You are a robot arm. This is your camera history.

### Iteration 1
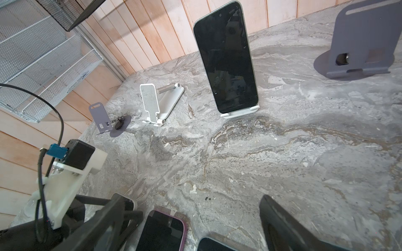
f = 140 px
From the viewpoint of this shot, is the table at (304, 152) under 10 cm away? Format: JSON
{"answer": false}
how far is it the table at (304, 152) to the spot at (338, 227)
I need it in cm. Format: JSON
{"answer_cm": 7.6}

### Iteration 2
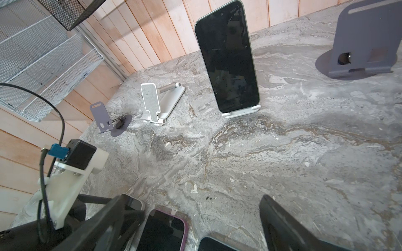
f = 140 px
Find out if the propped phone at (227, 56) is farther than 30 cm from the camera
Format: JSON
{"answer": false}
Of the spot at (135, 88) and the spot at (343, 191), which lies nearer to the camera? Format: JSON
{"answer": "spot at (343, 191)"}
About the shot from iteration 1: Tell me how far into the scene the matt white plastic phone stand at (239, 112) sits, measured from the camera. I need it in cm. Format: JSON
{"answer_cm": 25.5}
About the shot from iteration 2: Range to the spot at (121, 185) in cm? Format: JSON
{"answer_cm": 30.3}
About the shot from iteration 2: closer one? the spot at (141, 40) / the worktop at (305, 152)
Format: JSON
{"answer": "worktop at (305, 152)"}
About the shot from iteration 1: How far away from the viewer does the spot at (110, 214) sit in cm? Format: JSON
{"answer_cm": 7.1}
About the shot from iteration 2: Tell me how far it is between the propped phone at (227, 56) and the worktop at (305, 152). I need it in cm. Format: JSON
{"answer_cm": 16.4}
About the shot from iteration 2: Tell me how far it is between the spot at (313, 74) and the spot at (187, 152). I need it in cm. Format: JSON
{"answer_cm": 25.9}
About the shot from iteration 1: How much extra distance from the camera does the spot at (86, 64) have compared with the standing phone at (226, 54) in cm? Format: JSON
{"answer_cm": 34.9}
